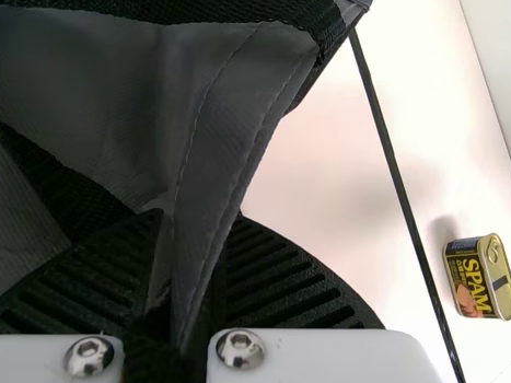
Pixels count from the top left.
width of the SPAM tin: 6.9 cm
the SPAM tin z-depth: 48.5 cm
